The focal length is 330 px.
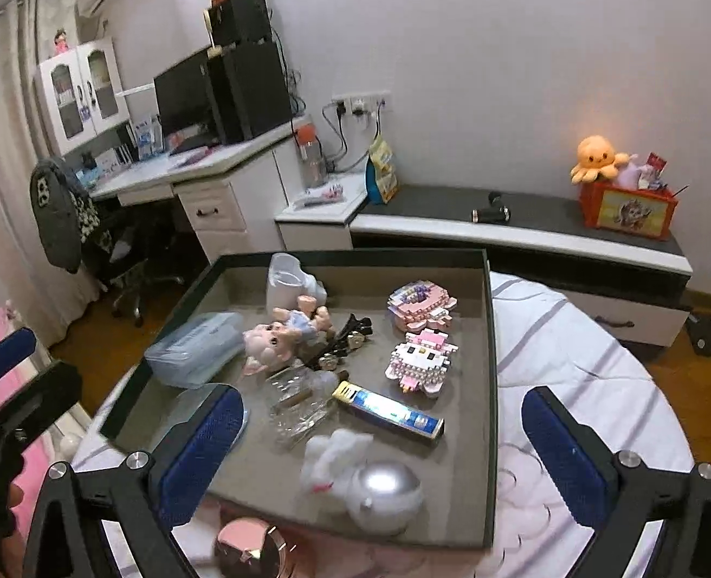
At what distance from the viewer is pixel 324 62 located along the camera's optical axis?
1.107 meters

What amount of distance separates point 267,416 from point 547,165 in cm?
121.9

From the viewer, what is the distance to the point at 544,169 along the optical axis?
1.029 m

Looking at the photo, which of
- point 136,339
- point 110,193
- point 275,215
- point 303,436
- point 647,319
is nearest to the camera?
point 303,436

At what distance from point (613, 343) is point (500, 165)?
1.061 meters

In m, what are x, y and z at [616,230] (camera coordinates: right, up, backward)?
(0.853, 0.199, -0.842)

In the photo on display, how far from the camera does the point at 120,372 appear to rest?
1.345 meters

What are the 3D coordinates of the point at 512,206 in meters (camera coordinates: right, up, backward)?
(0.542, 0.289, -1.046)

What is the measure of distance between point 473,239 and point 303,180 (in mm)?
759

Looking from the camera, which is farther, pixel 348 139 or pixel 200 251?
pixel 200 251

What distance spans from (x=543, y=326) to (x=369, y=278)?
0.166 metres

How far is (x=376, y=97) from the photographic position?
3.715ft

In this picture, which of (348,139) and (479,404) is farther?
(348,139)

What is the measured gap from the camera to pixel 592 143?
0.785 m

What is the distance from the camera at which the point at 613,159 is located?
0.752m

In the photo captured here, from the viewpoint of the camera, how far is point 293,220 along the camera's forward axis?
118.3 centimetres

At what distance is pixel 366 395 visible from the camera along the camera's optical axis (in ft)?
0.735

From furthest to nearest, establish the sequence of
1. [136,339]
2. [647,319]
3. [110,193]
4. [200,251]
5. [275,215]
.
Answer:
1. [200,251]
2. [136,339]
3. [110,193]
4. [275,215]
5. [647,319]

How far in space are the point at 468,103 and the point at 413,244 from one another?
1.846 feet

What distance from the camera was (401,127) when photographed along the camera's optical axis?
117.9 centimetres

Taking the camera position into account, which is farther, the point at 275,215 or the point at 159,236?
the point at 159,236

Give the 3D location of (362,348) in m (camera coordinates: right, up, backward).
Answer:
(0.006, -0.051, -0.285)

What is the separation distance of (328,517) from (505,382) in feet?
0.533
